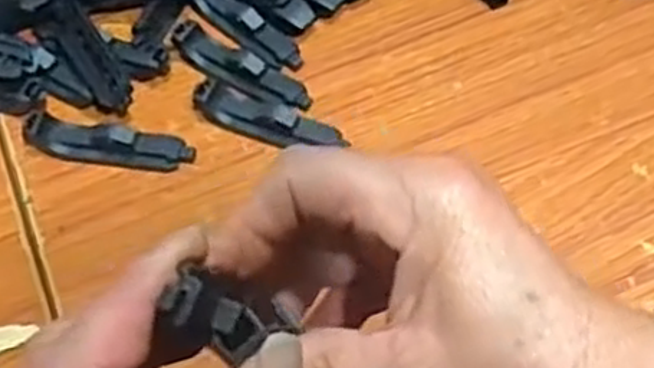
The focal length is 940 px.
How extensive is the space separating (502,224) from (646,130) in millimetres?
212

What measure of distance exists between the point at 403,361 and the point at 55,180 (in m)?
0.251

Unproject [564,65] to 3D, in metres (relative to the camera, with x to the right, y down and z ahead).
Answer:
(0.117, -0.059, 0.453)

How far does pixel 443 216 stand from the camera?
24.9 cm

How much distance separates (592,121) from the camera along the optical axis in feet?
1.434

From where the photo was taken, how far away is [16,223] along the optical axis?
17.44 inches

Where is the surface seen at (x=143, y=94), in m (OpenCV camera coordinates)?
(-0.088, -0.044, 0.472)

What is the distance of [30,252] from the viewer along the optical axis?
434 millimetres

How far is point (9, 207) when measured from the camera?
1.467ft

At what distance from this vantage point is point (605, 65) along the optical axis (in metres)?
0.451

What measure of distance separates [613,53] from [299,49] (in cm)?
15.6

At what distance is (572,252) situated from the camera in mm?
406

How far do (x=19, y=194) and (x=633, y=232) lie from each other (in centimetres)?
27.9

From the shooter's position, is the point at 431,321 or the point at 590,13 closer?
the point at 431,321

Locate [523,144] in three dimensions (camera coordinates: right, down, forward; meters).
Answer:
(0.094, -0.019, 0.438)

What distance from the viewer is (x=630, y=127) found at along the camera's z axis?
1.419 ft

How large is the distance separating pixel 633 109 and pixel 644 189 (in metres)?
0.043

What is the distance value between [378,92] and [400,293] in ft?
0.698

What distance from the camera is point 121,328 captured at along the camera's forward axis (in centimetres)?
21.8
